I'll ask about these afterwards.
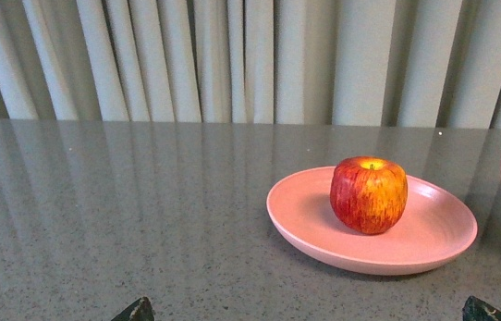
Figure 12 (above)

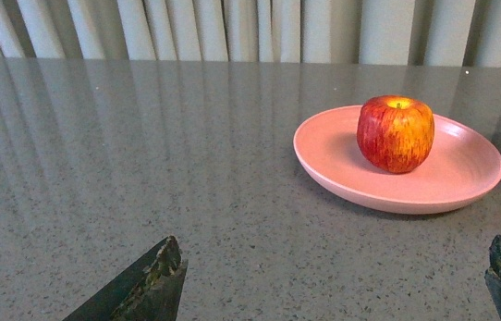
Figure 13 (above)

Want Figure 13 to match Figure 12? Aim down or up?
up
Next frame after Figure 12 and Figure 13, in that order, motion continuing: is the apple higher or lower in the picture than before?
higher
